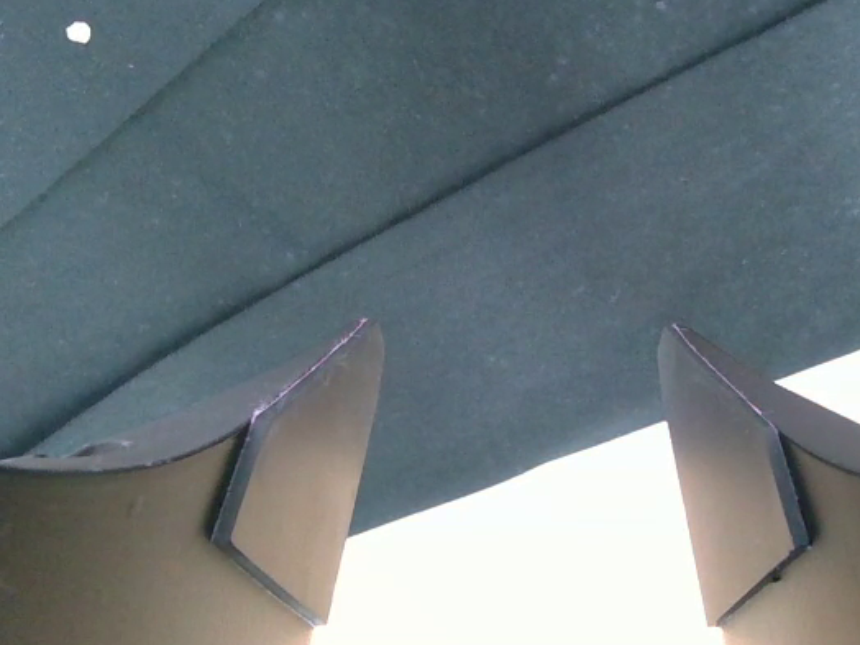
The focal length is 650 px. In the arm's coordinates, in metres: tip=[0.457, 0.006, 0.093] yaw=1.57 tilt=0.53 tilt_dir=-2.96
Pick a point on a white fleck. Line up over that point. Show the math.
White fleck: pixel (77, 30)
Going straight down, the gripper lands at: (543, 236)
Gap right in the picture ≈ -0.150 m
Gap up in the picture ≈ 0.065 m
Picture right, in the arm's axes = (cos(yaw), sin(yaw)) = (cos(1.57), sin(1.57)) = (0.001, 1.000)
Picture up, in the arm's axes = (-sin(yaw), cos(yaw)) = (-1.000, 0.001)
Move = gap right × picture right + gap up × picture up = -0.150 × (0.001, 1.000) + 0.065 × (-1.000, 0.001) = (-0.065, -0.150) m
New position = tip + move = (0.457, 0.006) + (-0.065, -0.150) = (0.392, -0.144) m
Length of the move = √((-0.065)² + (-0.150)²) = 0.163 m
Lined up before moving (within 0.02 m)? 0.163 ≥ 0.02, so no
